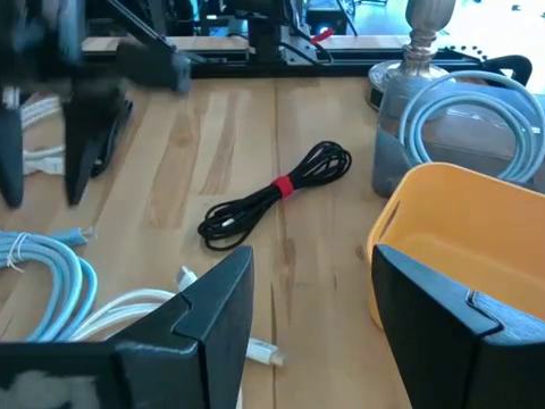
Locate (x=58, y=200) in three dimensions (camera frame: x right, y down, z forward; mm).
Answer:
(-228, -4, 400)

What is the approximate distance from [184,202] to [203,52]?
35.5 cm

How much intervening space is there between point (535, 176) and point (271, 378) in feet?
1.008

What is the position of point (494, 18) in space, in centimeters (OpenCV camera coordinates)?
(208.8, -174.5, 334.8)

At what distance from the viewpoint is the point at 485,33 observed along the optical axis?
10.093 feet

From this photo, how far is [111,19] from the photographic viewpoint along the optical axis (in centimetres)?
55.8

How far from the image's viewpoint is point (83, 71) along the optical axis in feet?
0.789

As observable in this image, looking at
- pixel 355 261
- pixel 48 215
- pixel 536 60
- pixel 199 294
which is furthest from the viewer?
pixel 536 60

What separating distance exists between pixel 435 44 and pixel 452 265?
32.1 cm

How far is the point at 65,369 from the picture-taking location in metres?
0.037

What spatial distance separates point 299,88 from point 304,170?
0.237 meters

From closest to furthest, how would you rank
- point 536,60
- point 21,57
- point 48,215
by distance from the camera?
point 21,57 < point 48,215 < point 536,60

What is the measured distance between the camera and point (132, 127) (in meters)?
0.503

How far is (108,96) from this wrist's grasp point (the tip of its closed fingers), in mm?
193

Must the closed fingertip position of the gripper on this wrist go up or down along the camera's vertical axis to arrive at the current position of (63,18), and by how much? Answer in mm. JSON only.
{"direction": "up", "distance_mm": 131}

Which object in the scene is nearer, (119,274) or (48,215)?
(119,274)

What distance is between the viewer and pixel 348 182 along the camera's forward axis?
1.362ft

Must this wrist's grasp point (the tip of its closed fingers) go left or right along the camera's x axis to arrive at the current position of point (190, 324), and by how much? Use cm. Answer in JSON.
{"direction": "left", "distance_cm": 2.9}

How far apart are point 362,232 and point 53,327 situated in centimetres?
27.1

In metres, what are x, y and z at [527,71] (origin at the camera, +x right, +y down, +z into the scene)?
(0.412, -0.215, 0.573)

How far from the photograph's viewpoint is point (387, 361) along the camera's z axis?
26.9 cm

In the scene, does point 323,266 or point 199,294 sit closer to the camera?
point 199,294

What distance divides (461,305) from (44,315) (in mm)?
309

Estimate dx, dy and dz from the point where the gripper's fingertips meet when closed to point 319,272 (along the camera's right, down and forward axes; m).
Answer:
(0.028, 0.042, 0.220)

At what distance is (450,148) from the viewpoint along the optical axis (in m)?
0.362

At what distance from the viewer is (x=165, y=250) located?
0.349 meters

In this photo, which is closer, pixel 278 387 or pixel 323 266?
pixel 278 387
